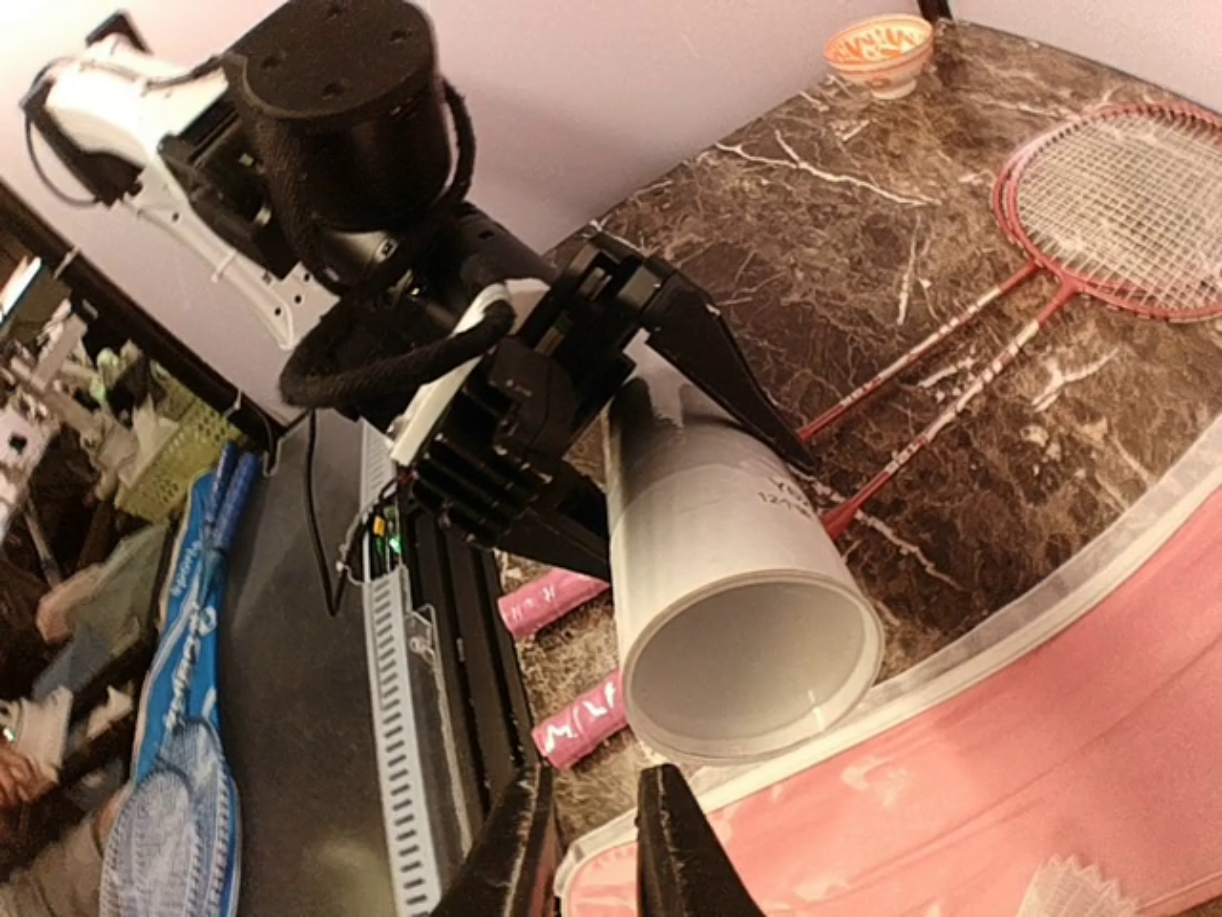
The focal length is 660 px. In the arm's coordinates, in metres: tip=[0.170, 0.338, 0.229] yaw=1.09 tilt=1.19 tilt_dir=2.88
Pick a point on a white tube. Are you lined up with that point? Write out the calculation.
White tube: at (749, 629)
Spot straight below the gripper: (835, 852)
Gap right in the image ~ 0.009 m, after correcting for the viewing angle (in raw pixels, the point is left of the landing spot)
Gap up in the image ~ 0.054 m
Image right, in the arm's axes = (cos(yaw), sin(yaw)) = (cos(1.09), sin(1.09)) = (0.462, 0.887)
Image up, in the arm's axes = (-sin(yaw), cos(yaw)) = (-0.887, 0.462)
Move = gap right * image right + gap up * image up = 0.009 * (0.462, 0.887) + 0.054 * (-0.887, 0.462) = (-0.044, 0.033) m
Goal = tip + move = (0.170, 0.338) + (-0.044, 0.033) = (0.126, 0.371) m
Length of the move = sqrt((-0.044)**2 + 0.033**2) = 0.055 m
Lined up (within 0.02 m)? 0.055 >= 0.02, so no
